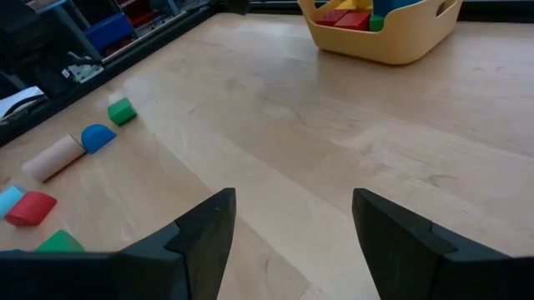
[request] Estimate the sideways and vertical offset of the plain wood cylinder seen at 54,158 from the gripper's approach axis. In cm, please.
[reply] 26.9cm to the left; 6.8cm down
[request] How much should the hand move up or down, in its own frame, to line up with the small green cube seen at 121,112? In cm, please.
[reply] 2.4cm down
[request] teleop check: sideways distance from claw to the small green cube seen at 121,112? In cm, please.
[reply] 20.8cm to the left
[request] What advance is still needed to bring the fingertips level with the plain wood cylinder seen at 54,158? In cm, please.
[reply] 20.5cm
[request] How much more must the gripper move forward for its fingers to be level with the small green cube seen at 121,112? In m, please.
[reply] 0.261m
